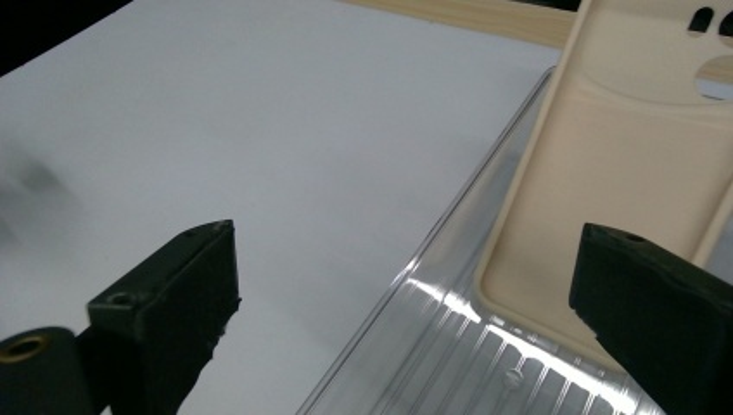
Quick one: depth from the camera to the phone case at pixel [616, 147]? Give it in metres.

Its depth is about 0.171 metres.

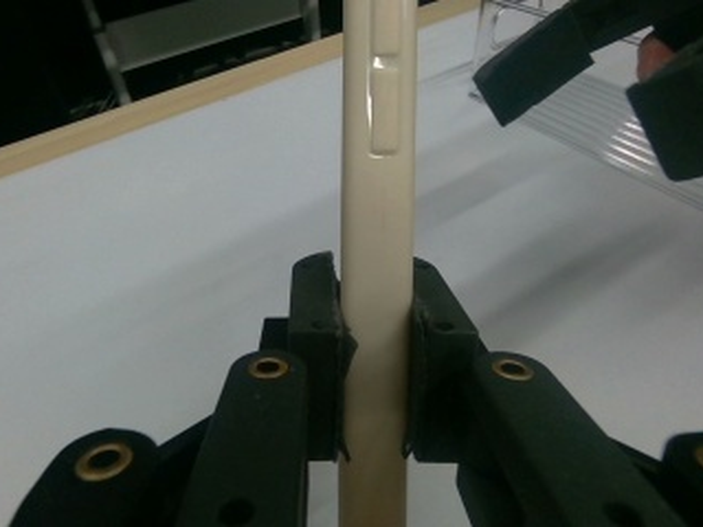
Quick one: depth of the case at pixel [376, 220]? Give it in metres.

Its depth is about 0.083 metres.

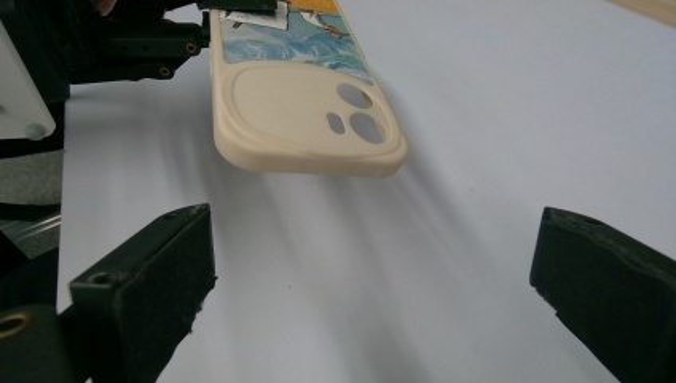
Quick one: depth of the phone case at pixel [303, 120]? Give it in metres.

Its depth is about 0.134 metres.

